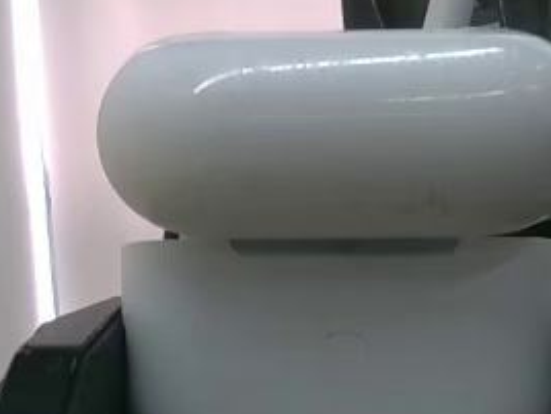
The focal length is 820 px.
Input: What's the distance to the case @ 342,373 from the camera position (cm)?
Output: around 8.6 cm
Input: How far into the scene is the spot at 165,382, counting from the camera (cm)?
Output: around 8.8 cm
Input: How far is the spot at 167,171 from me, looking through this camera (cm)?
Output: around 7.5 cm
